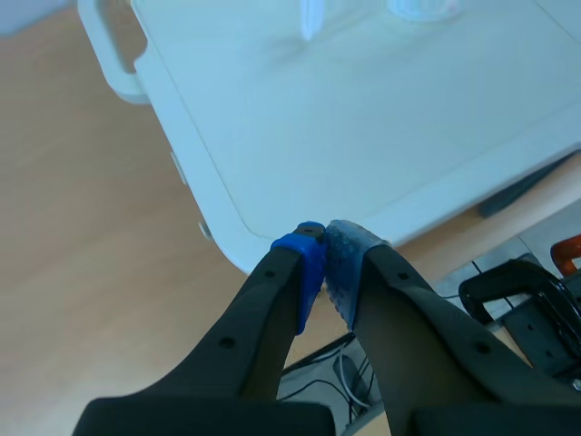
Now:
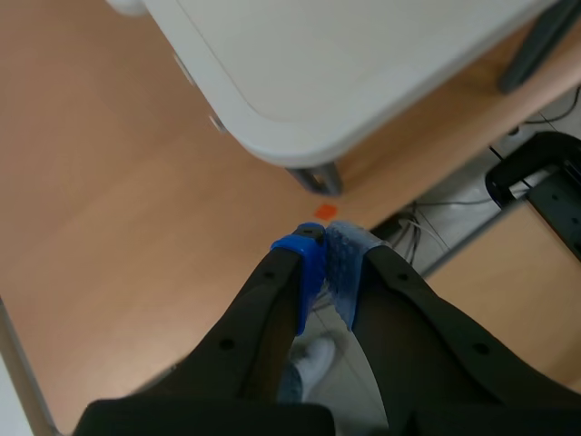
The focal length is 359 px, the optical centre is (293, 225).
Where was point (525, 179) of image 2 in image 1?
[500, 300]
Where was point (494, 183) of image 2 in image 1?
[468, 295]
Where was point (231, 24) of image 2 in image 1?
[235, 132]
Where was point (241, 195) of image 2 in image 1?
[214, 278]
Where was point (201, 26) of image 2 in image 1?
[204, 129]
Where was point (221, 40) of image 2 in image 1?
[223, 147]
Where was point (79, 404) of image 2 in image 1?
out of view
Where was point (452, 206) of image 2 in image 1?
hidden
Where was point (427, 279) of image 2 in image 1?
hidden
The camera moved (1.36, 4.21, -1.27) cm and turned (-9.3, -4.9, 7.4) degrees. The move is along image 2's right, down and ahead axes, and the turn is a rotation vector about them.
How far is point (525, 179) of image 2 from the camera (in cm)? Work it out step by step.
Match in image 1: (500, 300)
Lens distortion: small
Corrected for the turn = (500, 300) rotated by (9.3, 4.9, -7.4) degrees = (544, 213)
Parallax in y = 213 - 179 = 34 px
Pixels from centre = 213 - 225 = -12 px
Depth = (focal length * move down - pixels from centre * move ahead) / parallax = (359 * 4.21 - (-12) * (-1.27)) / 34 = (1511.39 - 15.24) / 34 = 1496.15 / 34 = 44.0 cm
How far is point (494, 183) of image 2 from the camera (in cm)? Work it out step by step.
Match in image 1: (468, 295)
Lens distortion: small
Corrected for the turn = (468, 295) rotated by (9.3, 4.9, -7.4) degrees = (509, 212)
Parallax in y = 212 - 183 = 29 px
Pixels from centre = 212 - 225 = -13 px
Depth = (focal length * move down - pixels from centre * move ahead) / parallax = (359 * 4.21 - (-13) * (-1.27)) / 29 = (1511.39 - 16.51) / 29 = 1494.88 / 29 = 51.5 cm
